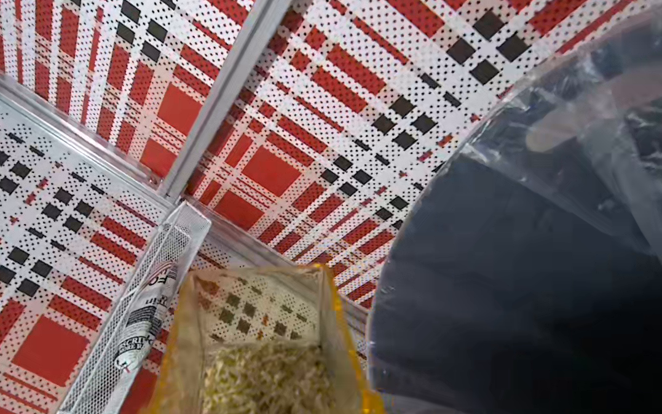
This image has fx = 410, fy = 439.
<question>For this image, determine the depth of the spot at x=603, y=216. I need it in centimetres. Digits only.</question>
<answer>29.9</answer>
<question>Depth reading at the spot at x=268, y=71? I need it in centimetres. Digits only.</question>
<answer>50.6</answer>
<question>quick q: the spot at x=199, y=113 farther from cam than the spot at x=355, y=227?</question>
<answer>nope</answer>
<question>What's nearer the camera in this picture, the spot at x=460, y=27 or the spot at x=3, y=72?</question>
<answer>spot at x=460, y=27</answer>
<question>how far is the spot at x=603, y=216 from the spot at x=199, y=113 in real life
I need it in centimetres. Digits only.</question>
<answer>42.4</answer>
